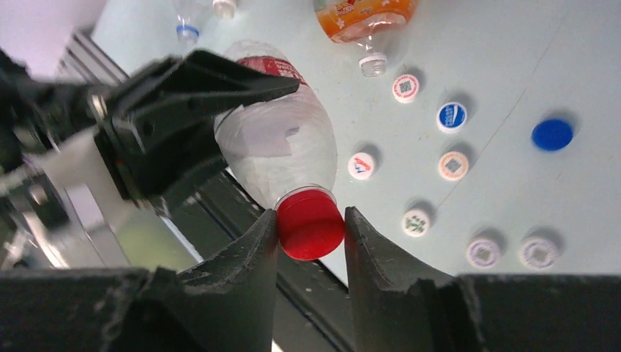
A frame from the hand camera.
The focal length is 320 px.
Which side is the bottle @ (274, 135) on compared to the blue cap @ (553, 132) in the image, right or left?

left

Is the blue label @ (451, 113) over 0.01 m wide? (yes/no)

yes

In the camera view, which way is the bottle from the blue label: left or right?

left

